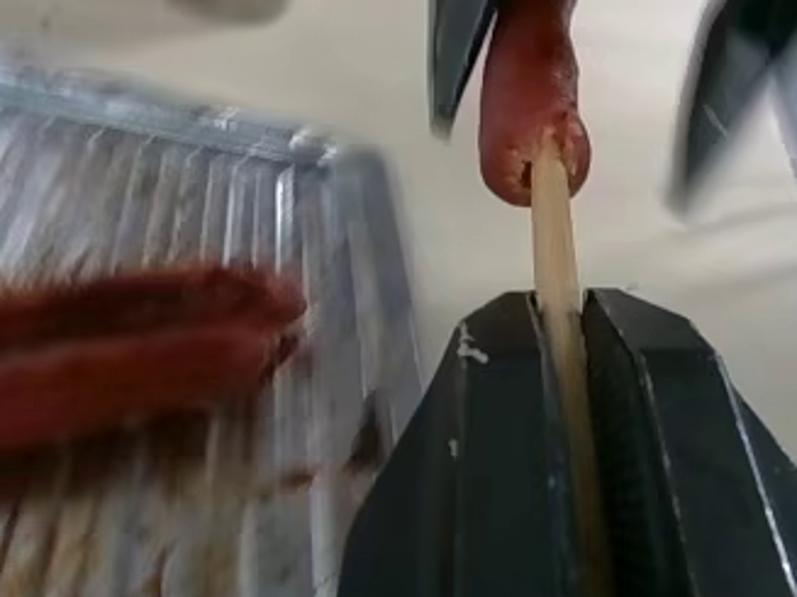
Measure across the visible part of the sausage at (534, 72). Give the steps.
Actual size ≈ 1.5 cm
Edges: (485, 77), (575, 69)
Size in the image = √((575 − 485)² + (77 − 69)²) = 90 px
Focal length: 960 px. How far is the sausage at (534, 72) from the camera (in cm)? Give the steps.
Depth = focal length × actual size ÷ size in the image = 960 × 1.5 ÷ 90 = 16.0 cm
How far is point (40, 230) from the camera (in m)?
0.21
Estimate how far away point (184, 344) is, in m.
0.18
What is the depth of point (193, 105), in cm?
27.3
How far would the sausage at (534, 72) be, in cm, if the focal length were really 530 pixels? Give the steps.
Depth = focal length × actual size ÷ size in the image = 530 × 1.5 ÷ 90 = 8.8 cm
